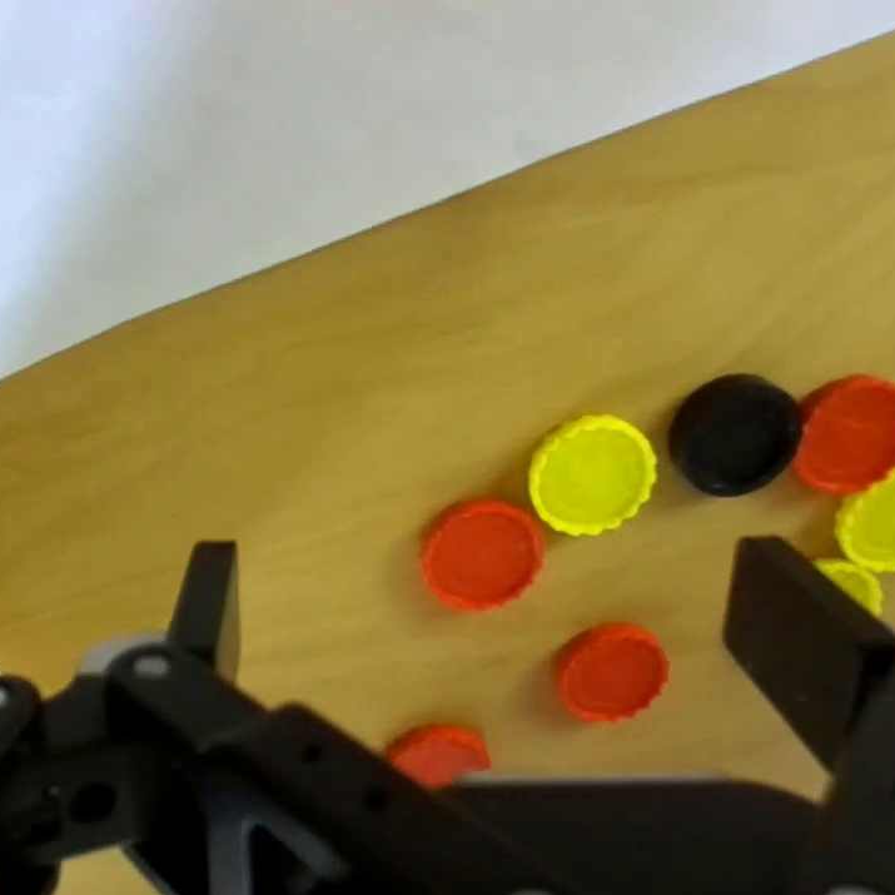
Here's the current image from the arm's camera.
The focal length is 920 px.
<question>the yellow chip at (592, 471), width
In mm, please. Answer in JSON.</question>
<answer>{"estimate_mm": 32}</answer>
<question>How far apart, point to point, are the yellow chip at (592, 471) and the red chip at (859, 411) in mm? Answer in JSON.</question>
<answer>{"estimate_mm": 70}</answer>
